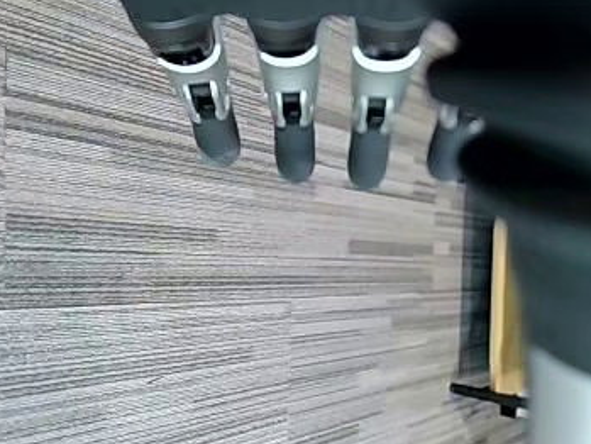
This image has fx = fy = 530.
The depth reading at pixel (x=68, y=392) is 67.0cm.
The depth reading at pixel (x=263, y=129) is 86.3cm.
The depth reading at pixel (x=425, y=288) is 115.8cm.
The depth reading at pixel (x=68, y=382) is 67.1cm.
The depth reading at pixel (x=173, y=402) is 76.0cm.
